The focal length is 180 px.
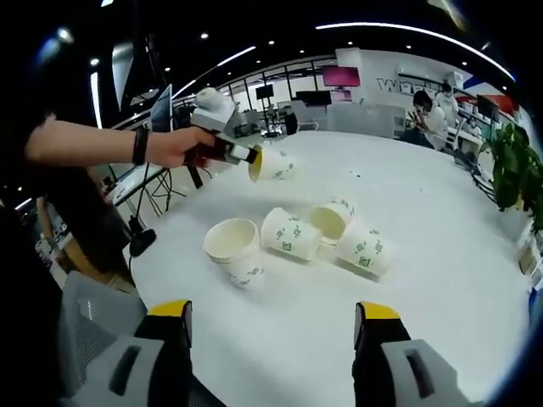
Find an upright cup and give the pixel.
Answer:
(234, 251)

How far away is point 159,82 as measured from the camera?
2.867 m

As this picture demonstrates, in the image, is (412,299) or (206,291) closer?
(412,299)

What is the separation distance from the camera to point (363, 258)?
0.726 ft

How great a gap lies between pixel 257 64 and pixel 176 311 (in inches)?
227.69

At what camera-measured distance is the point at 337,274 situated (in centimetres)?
24.8

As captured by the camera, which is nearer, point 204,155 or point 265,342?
point 265,342

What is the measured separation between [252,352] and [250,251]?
0.134m

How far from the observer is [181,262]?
1.075 ft

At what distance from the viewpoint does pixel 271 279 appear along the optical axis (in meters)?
0.266

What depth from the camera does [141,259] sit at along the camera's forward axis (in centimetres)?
35.3

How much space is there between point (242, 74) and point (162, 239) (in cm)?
575.2

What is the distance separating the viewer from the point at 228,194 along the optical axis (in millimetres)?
523

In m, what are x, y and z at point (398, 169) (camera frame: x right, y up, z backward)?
(0.425, 0.159, -0.476)

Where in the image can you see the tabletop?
(424, 254)

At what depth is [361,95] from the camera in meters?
3.026

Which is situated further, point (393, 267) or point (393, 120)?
point (393, 120)

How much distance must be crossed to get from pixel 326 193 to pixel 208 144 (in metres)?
0.295

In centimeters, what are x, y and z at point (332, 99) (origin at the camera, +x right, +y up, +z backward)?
(95.7, 186.5, -228.2)
